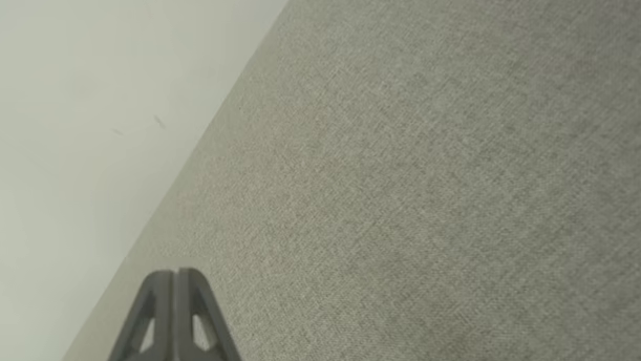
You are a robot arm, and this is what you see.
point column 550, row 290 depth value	0.168 m
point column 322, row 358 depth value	0.218 m
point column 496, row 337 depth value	0.172 m
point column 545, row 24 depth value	0.223 m
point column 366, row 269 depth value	0.227 m
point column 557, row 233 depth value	0.176 m
